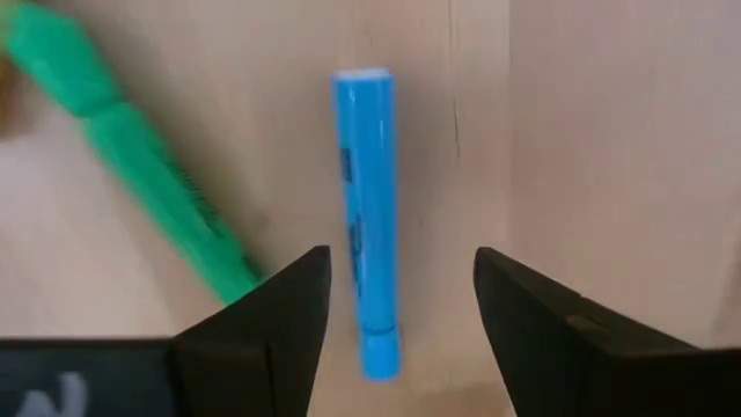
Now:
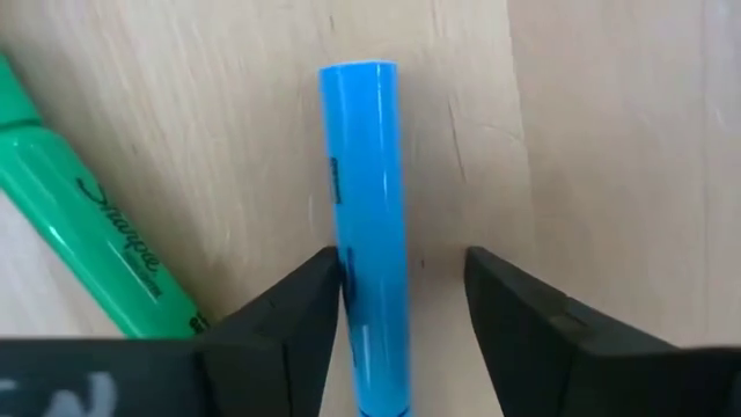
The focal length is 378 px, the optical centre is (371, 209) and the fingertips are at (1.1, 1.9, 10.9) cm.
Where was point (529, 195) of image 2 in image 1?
[510, 179]
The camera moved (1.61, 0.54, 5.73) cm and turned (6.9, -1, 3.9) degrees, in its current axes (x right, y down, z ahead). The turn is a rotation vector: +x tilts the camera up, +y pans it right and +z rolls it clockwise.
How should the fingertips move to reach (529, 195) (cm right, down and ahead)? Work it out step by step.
Match in image 1: (510, 179)
Lens distortion: small
Corrected for the turn = (510, 179) rotated by (-6.9, 1, -3.9) degrees = (516, 215)
Shift in y = 215 - 195 = 20 px
Pixels from centre = 215 - 209 = 6 px
Depth = (focal length · move down - pixels from centre · move ahead) / shift = (378 · 0.54 - 6 · 5.73) / 20 = (204.12 - 34.38) / 20 = 169.74 / 20 = 8.5 cm
Right of the camera = (x - centre x) · depth / focal length = (529 - 371) · 8.5 / 378 = 3.6 cm
Down from the camera = (y - centre y) · depth / focal length = (195 - 209) · 8.5 / 378 = -0.3 cm
Offset = (right, down, depth) - fingertips = (3.6, -0.3, 8.5) - (1.1, 1.9, 10.9) = (2.5, -2.2, -2.4) cm
Is that point where the fingertips would close? no
